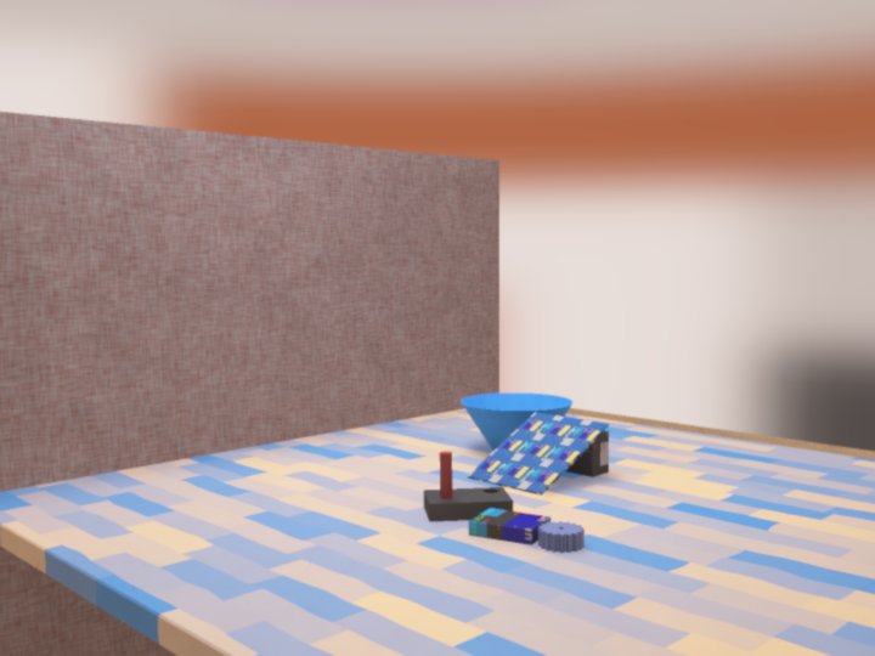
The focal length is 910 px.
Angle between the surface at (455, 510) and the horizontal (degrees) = 90
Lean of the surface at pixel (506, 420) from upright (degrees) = 32
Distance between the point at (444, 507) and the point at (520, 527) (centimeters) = 12.3
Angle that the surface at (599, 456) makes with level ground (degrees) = 90
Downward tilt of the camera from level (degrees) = 5
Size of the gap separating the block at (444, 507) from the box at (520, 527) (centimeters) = 1.2
